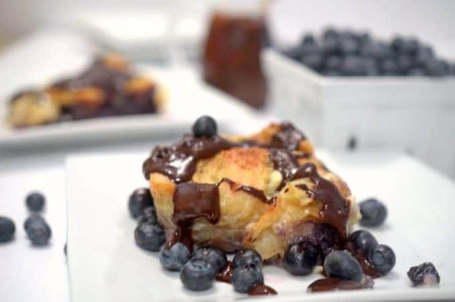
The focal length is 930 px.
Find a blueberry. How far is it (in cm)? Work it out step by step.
Pixel: (342, 266)
Opposite edges: (325, 258), (361, 274)
Apparent span = sqrt((361 - 325)**2 + (274 - 258)**2) = 39 px
Real span ~ 1.5 cm
Depth = focal length * real span / apparent span = 930 * 1.5 / 39 = 35.8 cm
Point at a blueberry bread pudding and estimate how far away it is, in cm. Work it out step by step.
Pixel: (87, 96)
Opposite edges: (9, 110), (155, 84)
Apparent span = sqrt((155 - 9)**2 + (110 - 84)**2) = 148 px
Real span ~ 9.6 cm
Depth = focal length * real span / apparent span = 930 * 9.6 / 148 = 60.3 cm
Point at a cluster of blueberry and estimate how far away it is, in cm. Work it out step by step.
Pixel: (368, 55)
Opposite edges: (285, 51), (453, 64)
Apparent span = sqrt((453 - 285)**2 + (64 - 51)**2) = 169 px
Real span ~ 9.3 cm
Depth = focal length * real span / apparent span = 930 * 9.3 / 169 = 51.2 cm
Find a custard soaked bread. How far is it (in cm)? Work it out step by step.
Pixel: (249, 191)
Opposite edges: (145, 175), (356, 205)
Apparent span = sqrt((356 - 145)**2 + (205 - 175)**2) = 213 px
Real span ~ 8.6 cm
Depth = focal length * real span / apparent span = 930 * 8.6 / 213 = 37.5 cm
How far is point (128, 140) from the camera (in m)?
0.56
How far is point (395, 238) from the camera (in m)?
0.39
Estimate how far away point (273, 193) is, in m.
0.38
